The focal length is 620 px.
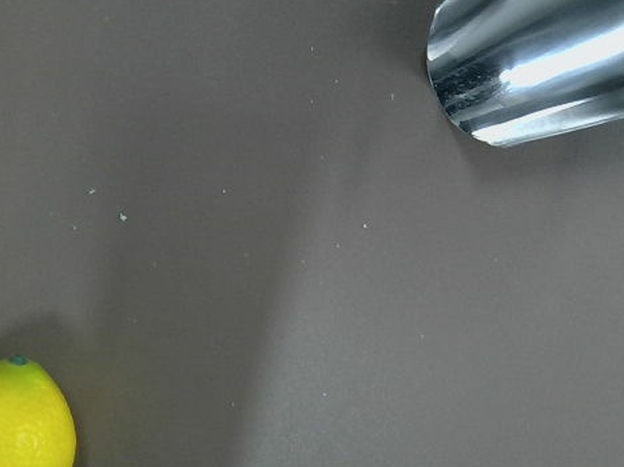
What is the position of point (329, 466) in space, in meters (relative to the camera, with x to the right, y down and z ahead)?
(0.009, 0.117, 0.309)

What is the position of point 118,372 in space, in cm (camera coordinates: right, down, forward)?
(-9.7, 7.0, 31.6)

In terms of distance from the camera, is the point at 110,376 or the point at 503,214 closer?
the point at 503,214

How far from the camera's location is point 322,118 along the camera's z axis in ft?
0.958

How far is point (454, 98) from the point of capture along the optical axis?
0.914ft

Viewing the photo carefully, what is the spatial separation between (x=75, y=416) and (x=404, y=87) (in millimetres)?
231

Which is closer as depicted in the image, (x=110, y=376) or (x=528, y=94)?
(x=528, y=94)

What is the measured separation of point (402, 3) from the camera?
0.927 ft

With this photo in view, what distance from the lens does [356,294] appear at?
299 millimetres

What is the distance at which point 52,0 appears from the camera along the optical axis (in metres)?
0.300

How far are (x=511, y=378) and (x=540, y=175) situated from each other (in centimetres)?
9.9

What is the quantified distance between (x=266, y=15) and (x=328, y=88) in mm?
44

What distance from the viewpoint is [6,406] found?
0.275 metres

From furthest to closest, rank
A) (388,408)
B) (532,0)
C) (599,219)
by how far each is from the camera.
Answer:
1. (388,408)
2. (599,219)
3. (532,0)

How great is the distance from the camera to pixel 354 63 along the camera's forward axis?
0.944ft

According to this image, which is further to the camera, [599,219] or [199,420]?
[199,420]

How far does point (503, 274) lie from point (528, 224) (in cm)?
2.6

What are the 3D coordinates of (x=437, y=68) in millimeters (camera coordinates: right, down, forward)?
(57, -75, 278)

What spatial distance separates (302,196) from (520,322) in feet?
0.397

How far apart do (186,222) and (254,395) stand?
9.2cm

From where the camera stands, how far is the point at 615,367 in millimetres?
289

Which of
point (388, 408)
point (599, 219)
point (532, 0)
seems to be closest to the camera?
point (532, 0)

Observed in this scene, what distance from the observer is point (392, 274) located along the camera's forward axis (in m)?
0.296
